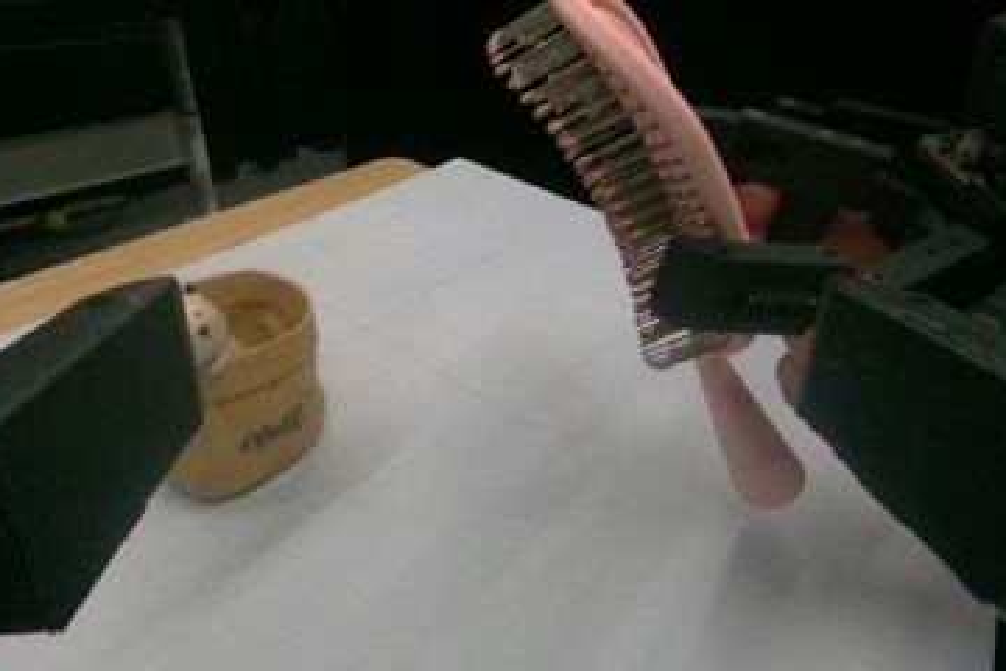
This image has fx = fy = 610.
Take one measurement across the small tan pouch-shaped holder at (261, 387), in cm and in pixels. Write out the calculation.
Actual size ≈ 10.4 cm
Opposite edges: (243, 491), (260, 271)
Size in pixels = √((260 - 243)² + (491 - 271)²) = 221 px
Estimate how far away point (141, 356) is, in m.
0.07
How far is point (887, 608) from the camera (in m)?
0.26
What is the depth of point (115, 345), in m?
0.07
